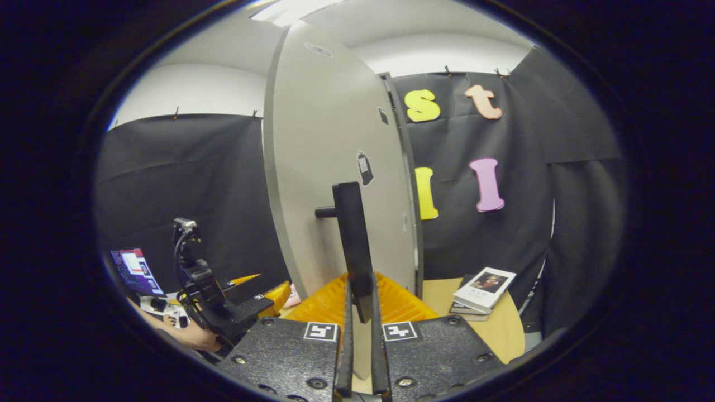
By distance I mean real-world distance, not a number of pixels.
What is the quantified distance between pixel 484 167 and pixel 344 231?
0.88m

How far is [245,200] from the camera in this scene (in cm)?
66.0

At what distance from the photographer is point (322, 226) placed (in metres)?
0.14

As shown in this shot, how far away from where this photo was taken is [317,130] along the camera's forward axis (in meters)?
0.15

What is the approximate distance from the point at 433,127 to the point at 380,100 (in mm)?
617

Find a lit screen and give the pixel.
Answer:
(134,271)

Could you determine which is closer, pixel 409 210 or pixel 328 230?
pixel 328 230

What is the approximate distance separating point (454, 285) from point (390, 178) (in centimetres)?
68.6

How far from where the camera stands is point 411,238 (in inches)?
15.92

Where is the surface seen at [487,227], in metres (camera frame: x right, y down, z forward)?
(0.628, 0.122, 0.701)

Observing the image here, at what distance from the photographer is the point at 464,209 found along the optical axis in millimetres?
753

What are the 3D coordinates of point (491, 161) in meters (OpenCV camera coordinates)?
(0.649, -0.246, 0.675)

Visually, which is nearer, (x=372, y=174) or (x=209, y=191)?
(x=372, y=174)

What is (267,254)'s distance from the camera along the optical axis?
680 mm

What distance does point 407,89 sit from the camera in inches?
32.21

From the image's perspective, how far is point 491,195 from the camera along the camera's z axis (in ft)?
2.26

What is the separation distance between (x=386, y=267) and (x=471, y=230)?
693 mm

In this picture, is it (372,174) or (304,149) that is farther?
(372,174)
